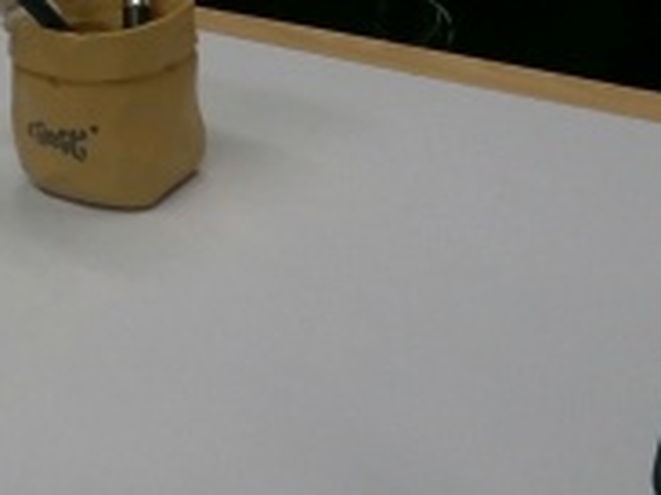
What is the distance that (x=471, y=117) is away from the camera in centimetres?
41.5

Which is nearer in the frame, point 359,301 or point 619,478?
point 619,478

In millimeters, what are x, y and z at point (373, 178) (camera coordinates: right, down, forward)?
(18, -30, 357)

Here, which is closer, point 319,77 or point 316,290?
point 316,290

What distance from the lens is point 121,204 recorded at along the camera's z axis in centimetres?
32.4

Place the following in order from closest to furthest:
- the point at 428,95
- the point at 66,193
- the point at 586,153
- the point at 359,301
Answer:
the point at 359,301 → the point at 66,193 → the point at 586,153 → the point at 428,95

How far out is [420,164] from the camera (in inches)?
14.53

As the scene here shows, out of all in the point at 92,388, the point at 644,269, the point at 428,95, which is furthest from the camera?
the point at 428,95

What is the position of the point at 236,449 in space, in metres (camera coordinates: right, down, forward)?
(-0.026, 0.057, 0.216)

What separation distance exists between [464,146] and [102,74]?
17.4 cm

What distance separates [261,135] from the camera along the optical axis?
395mm

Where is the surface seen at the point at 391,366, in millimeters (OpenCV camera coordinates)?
(18, 37, 250)

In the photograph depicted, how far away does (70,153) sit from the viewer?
0.315 metres

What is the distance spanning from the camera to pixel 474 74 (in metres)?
0.525

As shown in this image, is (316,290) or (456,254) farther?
(456,254)

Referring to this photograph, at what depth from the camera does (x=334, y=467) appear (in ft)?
0.697

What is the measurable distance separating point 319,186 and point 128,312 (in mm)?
115

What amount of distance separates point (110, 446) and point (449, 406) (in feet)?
0.326

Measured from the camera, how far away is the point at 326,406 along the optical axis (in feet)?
0.763

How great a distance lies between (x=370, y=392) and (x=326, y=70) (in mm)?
277

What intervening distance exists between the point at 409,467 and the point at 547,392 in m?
0.053

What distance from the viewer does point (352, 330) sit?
265 millimetres

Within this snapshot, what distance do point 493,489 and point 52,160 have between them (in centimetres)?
21.9
